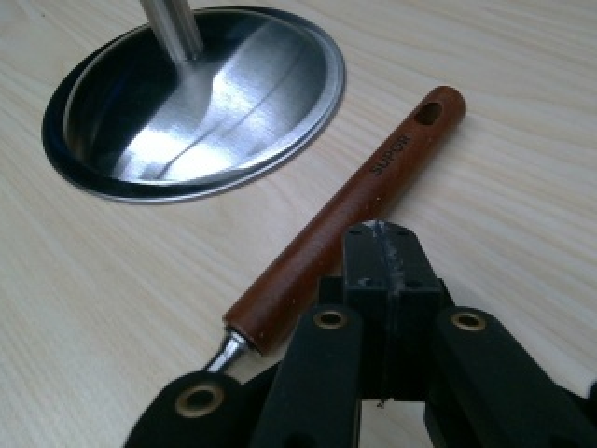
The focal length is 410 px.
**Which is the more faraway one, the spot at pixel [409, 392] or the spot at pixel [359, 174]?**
the spot at pixel [359, 174]

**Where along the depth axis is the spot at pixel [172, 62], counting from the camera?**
roughly 192 mm

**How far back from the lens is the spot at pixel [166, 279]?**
roughly 146 mm

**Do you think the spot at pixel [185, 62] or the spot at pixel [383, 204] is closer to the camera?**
the spot at pixel [383, 204]

